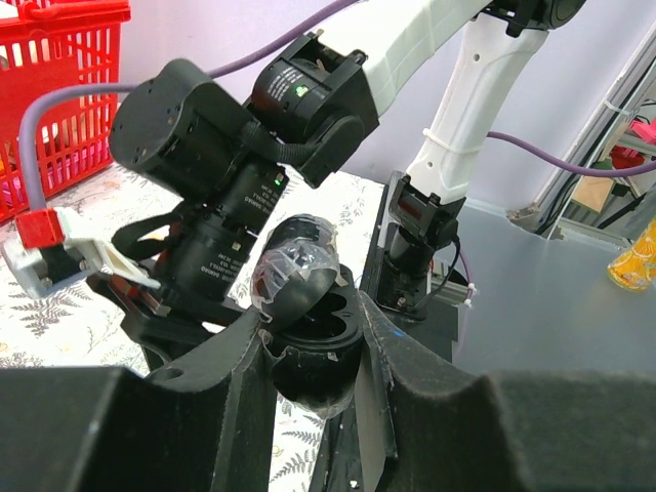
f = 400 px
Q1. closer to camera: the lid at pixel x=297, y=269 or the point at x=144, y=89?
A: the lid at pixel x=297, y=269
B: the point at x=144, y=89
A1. A

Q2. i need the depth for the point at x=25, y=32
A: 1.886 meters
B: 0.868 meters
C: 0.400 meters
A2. C

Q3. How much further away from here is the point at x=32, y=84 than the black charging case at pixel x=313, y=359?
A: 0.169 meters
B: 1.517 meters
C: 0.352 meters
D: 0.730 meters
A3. C

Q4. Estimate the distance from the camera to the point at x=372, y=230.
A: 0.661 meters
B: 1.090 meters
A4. A

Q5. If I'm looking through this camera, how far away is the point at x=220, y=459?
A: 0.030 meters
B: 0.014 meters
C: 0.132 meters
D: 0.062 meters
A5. D

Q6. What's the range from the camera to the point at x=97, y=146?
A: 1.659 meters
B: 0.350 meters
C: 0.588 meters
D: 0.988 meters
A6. C

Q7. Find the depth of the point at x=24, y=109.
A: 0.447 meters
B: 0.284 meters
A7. A

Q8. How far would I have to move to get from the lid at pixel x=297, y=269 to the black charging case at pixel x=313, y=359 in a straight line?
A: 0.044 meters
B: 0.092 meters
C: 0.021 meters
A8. C

